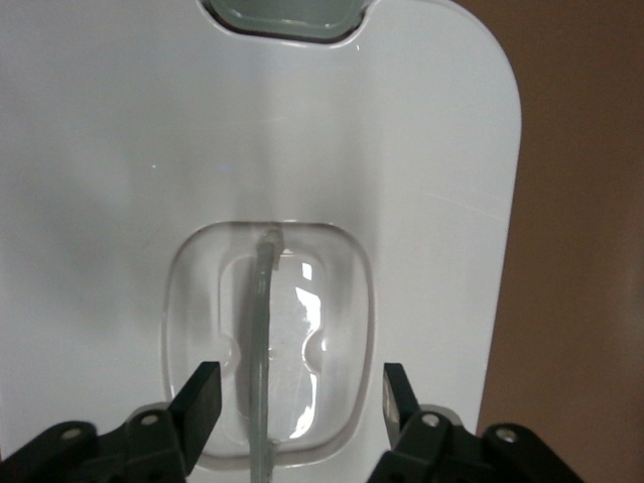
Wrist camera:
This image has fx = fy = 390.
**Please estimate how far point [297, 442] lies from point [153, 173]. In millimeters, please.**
146 millimeters

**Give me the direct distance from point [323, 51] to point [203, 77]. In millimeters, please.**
48 millimeters

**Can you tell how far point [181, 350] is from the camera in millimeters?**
175 millimeters

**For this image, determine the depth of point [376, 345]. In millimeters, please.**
192 millimeters

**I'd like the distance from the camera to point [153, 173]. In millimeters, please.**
156 millimeters

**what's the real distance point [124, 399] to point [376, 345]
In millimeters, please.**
118 millimeters

